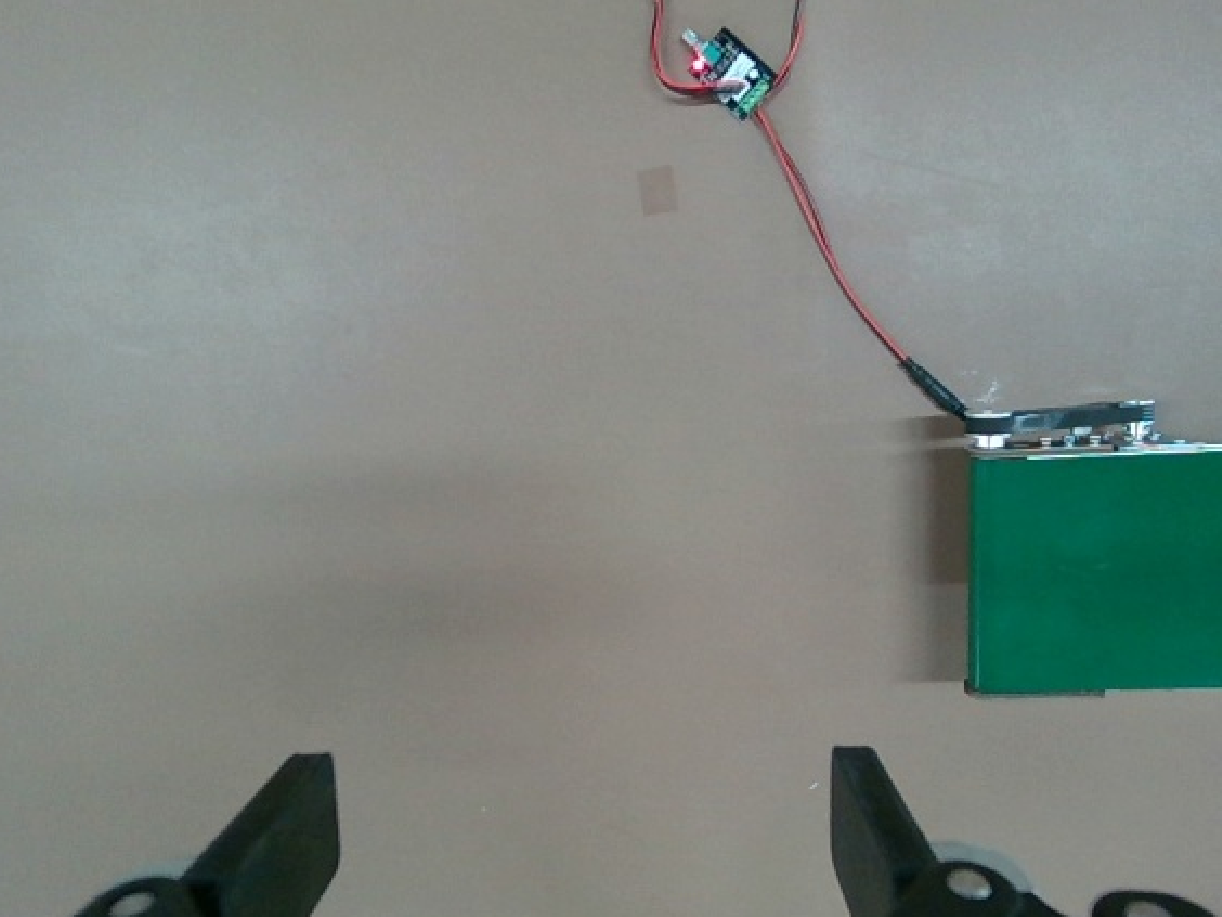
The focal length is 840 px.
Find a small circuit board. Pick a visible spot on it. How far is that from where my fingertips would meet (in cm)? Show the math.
Where the fingertips would meet: pixel (588, 769), depth: about 16.4 cm
Small circuit board: pixel (724, 57), depth: about 53.4 cm
Forward = object depth - fingertip depth = 53.4 - 16.4 = 37.0 cm
Right of the fingertips: about 6.3 cm
Down from the fingertips: about -31.4 cm
Total distance = sqrt(forward^2 + right^2 + down^2) = sqrt(37.0^2 + 6.3^2 + (-31.4)^2) = 48.9 cm
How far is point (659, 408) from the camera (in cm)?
58.0
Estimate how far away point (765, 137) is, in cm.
54.7
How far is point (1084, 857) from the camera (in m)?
0.605
